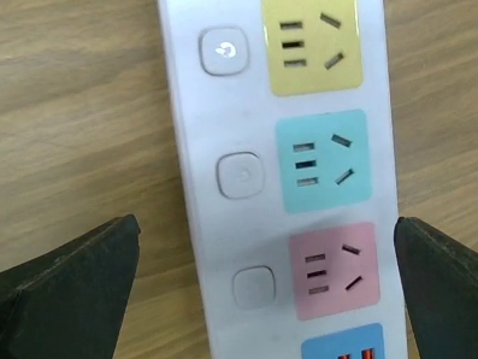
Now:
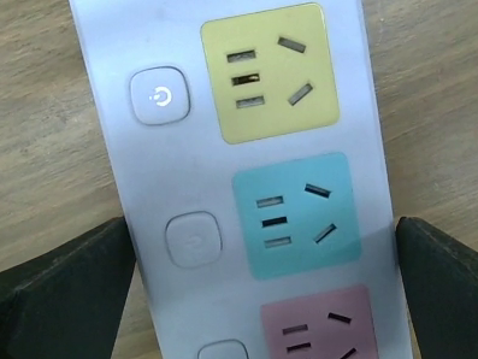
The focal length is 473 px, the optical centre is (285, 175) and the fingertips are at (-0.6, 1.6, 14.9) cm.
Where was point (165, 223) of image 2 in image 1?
[217, 159]
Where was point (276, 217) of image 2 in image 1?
[307, 161]
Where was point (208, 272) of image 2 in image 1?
[254, 203]
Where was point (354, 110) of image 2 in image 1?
[373, 77]
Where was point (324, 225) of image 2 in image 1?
[344, 170]
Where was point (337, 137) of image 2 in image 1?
[359, 98]
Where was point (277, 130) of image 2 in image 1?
[314, 88]
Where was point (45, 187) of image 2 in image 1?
[89, 132]
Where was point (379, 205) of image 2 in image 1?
[386, 155]
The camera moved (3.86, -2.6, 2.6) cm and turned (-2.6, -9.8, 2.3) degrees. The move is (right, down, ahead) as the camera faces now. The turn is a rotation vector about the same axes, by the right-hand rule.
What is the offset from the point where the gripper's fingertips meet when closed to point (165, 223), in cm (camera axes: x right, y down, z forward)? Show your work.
In image 1: (217, 159)
Lens distortion: small
Corrected for the turn = (217, 159) rotated by (2.6, 9.8, -2.3) degrees = (297, 139)
Disparity in x = 297 - 165 = 132 px
Pixels from centre = 297 - 285 = 12 px
Depth = (focal length · move right - pixels from centre · move ahead) / disparity = (473 · 3.86 - 12 · 2.6) / 132 = (1825.78 - 31.2) / 132 = 1794.58 / 132 = 13.6 cm
Right of the camera = (x - centre x) · depth / focal length = (165 - 285) · 13.6 / 473 = -3.5 cm
Down from the camera = (y - centre y) · depth / focal length = (223 - 175) · 13.6 / 473 = 1.4 cm
Offset = (right, down, depth) - fingertips = (-3.5, 1.4, 13.6) - (-0.6, 1.6, 14.9) = (-2.9, -0.2, -1.3) cm
Would closing now pinch that exact spot? maybe
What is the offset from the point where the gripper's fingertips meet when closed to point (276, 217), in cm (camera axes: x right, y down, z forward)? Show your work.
In image 1: (307, 161)
Lens distortion: small
Corrected for the turn = (307, 161) rotated by (2.6, 9.8, -2.3) degrees = (389, 136)
Disparity in x = 389 - 276 = 113 px
Pixels from centre = 389 - 285 = 104 px
Depth = (focal length · move right - pixels from centre · move ahead) / disparity = (473 · 3.86 - 104 · 2.6) / 113 = (1825.78 - 270.4) / 113 = 1555.38 / 113 = 13.8 cm
Right of the camera = (x - centre x) · depth / focal length = (276 - 285) · 13.8 / 473 = -0.3 cm
Down from the camera = (y - centre y) · depth / focal length = (217 - 175) · 13.8 / 473 = 1.2 cm
Offset = (right, down, depth) - fingertips = (-0.3, 1.2, 13.8) - (-0.6, 1.6, 14.9) = (0.3, -0.4, -1.1) cm
Would closing now pinch that exact spot? maybe
